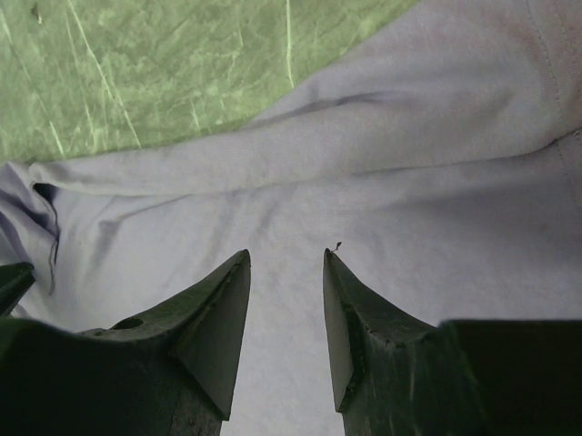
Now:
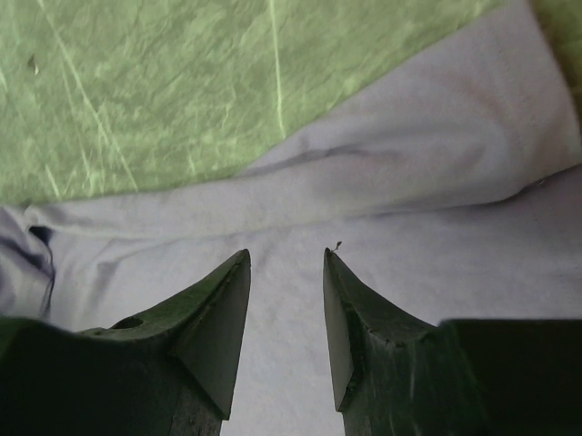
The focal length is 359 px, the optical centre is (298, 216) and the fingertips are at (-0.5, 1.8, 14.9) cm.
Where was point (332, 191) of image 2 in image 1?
[341, 143]
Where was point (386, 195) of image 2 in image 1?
[399, 148]
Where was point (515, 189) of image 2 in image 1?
[544, 141]
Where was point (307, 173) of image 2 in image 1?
[315, 123]
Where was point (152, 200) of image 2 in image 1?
[154, 155]
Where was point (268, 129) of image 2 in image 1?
[276, 78]
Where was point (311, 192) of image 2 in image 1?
[318, 144]
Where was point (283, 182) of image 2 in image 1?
[289, 132]
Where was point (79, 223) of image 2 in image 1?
[82, 181]
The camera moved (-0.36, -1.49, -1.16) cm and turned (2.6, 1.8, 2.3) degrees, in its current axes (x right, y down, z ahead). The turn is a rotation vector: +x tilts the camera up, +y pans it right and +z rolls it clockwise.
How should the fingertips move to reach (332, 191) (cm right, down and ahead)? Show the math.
Same point in image 1: (341, 143)
Lens distortion: small
With the camera's turn undone = (341, 143) rotated by (-2.6, -1.8, -2.3) degrees = (327, 159)
Shift in y = 159 − 191 = -32 px
Pixels from centre = 159 − 216 = -57 px
Depth = (focal length × move down − pixels from centre × move ahead) ÷ shift = (359 × (-1.49) − (-57) × (-1.16)) ÷ (-32) = (-534.91 − 66.12) ÷ (-32) = -601.03 ÷ (-32) = 18.8 cm
Right of the camera = (x − centre x) × depth ÷ focal length = (332 − 298) × 18.8 ÷ 359 = 1.8 cm
Down from the camera = (y − centre y) × depth ÷ focal length = (191 − 216) × 18.8 ÷ 359 = -1.3 cm
From the fingertips = (right, down, depth) − fingertips = (1.8, -1.3, 18.8) − (-0.5, 1.8, 14.9) = (2.3, -3.1, 3.9) cm
Is that point where the fingertips would close? no
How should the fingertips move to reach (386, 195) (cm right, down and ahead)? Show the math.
Same point in image 1: (399, 148)
Lens distortion: small
With the camera's turn undone = (399, 148) rotated by (-2.6, -1.8, -2.3) degrees = (384, 162)
Shift in y = 162 − 195 = -33 px
Pixels from centre = 162 − 216 = -54 px
Depth = (focal length × move down − pixels from centre × move ahead) ÷ shift = (359 × (-1.49) − (-54) × (-1.16)) ÷ (-33) = (-534.91 − 62.64) ÷ (-33) = -597.55 ÷ (-33) = 18.1 cm
Right of the camera = (x − centre x) × depth ÷ focal length = (386 − 298) × 18.1 ÷ 359 = 4.4 cm
Down from the camera = (y − centre y) × depth ÷ focal length = (195 − 216) × 18.1 ÷ 359 = -1.1 cm
From the fingertips = (right, down, depth) − fingertips = (4.4, -1.1, 18.1) − (-0.5, 1.8, 14.9) = (4.9, -2.9, 3.2) cm
Is that point where the fingertips would close? no
